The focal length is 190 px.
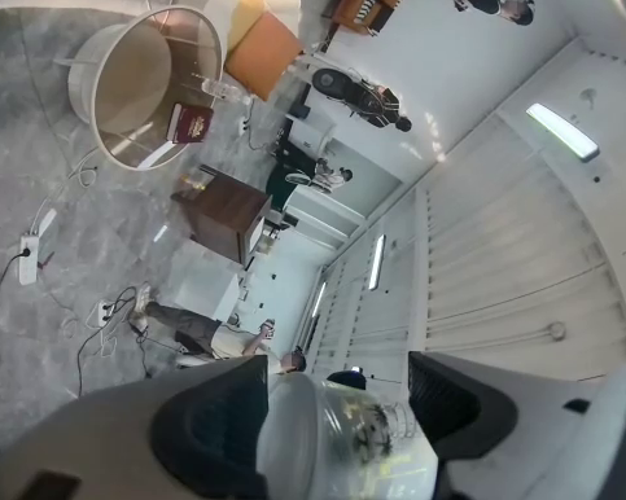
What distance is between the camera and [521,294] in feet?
3.56

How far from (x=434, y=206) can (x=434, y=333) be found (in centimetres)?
217.9

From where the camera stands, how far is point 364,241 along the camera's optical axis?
5.32m

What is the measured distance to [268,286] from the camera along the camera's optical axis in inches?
232.07

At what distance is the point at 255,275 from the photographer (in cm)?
587.0

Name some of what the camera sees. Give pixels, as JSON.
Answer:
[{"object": "translucent rounded vessel", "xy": [350, 461]}]

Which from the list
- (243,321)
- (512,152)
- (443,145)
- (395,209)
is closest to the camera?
(512,152)

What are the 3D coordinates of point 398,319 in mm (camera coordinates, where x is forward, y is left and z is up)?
(2562, -1227, -1015)

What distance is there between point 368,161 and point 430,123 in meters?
1.46

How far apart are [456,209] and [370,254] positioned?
248.5 cm

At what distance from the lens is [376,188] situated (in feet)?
14.28

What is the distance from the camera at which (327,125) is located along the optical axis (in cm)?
329.8

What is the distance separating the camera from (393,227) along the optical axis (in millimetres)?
4006

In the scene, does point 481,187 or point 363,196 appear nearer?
point 481,187

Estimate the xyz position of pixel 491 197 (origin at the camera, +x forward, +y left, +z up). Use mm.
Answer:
(1805, -2189, 692)

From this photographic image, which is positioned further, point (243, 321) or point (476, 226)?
point (243, 321)

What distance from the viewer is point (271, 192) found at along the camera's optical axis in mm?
4479

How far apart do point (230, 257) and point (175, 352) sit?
2.30 m
